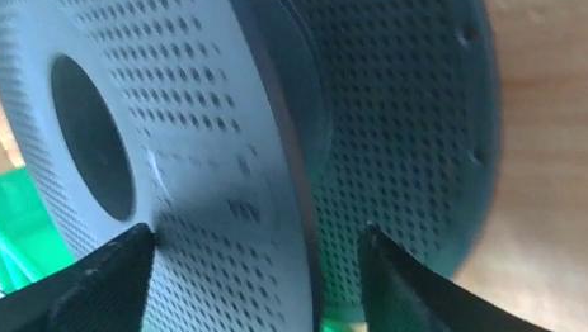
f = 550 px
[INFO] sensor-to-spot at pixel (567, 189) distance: 127 millimeters
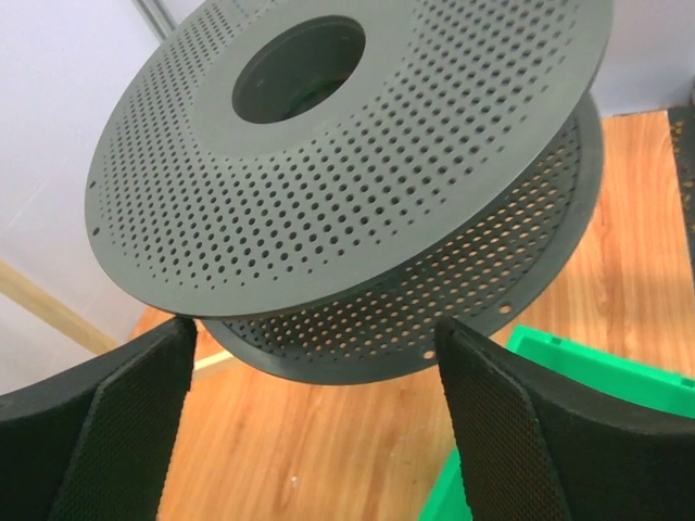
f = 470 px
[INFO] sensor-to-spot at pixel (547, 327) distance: 488 millimeters
